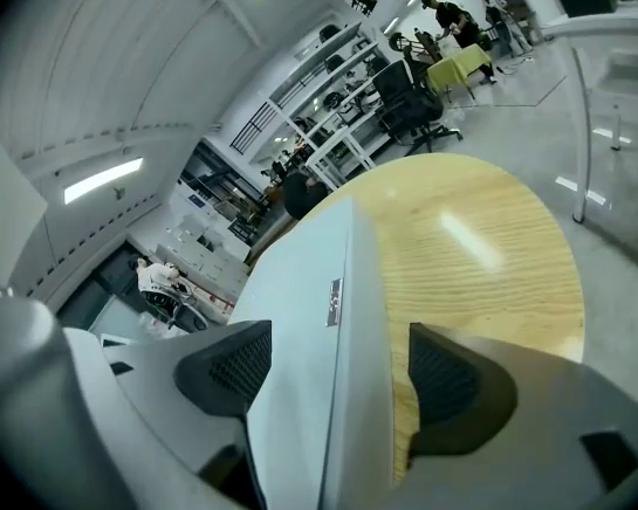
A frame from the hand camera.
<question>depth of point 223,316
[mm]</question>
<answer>2198 mm</answer>
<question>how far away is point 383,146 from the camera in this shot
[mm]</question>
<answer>2687 mm</answer>
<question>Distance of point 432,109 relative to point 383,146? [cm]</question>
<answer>173.6 cm</answer>
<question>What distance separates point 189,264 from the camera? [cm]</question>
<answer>308.5 cm</answer>
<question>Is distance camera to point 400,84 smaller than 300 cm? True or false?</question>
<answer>true</answer>
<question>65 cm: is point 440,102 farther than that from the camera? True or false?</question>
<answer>true</answer>
